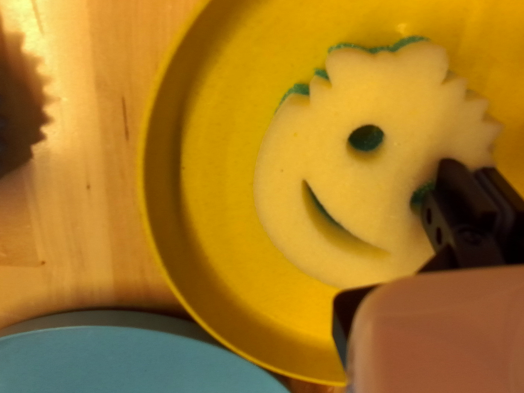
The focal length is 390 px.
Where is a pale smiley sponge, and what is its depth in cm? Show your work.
Pixel: (384, 115)
Endpoints: (297, 267), (443, 48)
Size in the image = √((443 − 297)² + (267 − 48)²) = 263 px
Physical size ≈ 10.3 cm
Distance = focal length × physical size / size in the image = 390 × 10.3 / 263 = 15.3 cm
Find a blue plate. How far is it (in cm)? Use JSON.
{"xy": [83, 351], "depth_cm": 22.6}
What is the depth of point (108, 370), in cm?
23.6
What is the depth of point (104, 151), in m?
0.179
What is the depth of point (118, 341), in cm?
22.6
